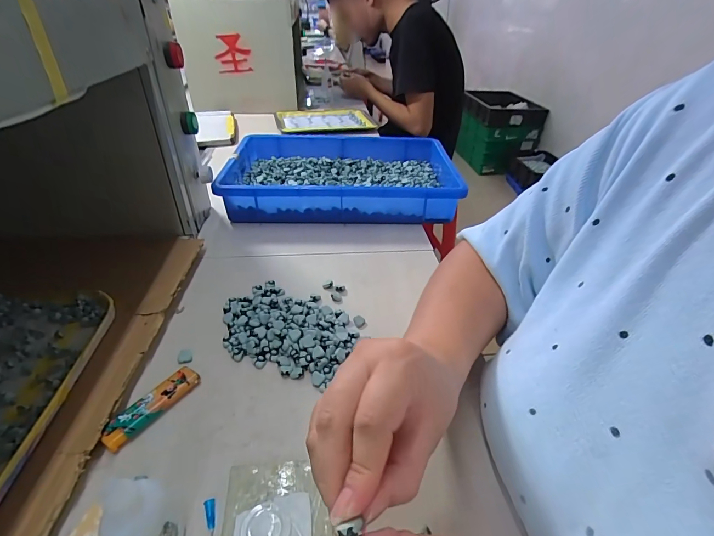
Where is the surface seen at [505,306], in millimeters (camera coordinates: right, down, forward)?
(136, 36, 342)

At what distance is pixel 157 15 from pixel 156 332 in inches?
14.05

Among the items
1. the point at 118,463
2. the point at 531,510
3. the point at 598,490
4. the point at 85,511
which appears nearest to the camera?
the point at 598,490

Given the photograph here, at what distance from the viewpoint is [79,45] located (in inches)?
11.36

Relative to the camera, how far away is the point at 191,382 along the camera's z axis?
322 mm

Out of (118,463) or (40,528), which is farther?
(118,463)

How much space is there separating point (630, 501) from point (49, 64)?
1.378 feet

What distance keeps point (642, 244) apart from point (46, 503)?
0.395m

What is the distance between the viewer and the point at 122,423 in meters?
0.287

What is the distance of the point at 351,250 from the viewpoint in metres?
0.515

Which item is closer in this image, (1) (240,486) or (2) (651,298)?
(2) (651,298)

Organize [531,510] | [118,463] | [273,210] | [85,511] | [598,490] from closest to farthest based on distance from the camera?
[598,490], [531,510], [85,511], [118,463], [273,210]

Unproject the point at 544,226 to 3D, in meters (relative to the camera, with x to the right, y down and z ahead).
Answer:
(0.149, -0.033, 0.294)

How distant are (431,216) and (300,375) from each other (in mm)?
336

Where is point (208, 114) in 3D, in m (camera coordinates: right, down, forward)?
(-0.403, -0.417, 1.016)

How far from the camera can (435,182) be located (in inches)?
25.59

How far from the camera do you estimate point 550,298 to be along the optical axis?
0.260 m

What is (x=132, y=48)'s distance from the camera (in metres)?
0.371

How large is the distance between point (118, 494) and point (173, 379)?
141mm

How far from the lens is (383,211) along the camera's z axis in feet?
1.847

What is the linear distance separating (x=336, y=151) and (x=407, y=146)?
5.62 inches

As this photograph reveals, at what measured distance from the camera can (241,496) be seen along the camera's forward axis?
251 millimetres

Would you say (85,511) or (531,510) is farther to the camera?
(85,511)
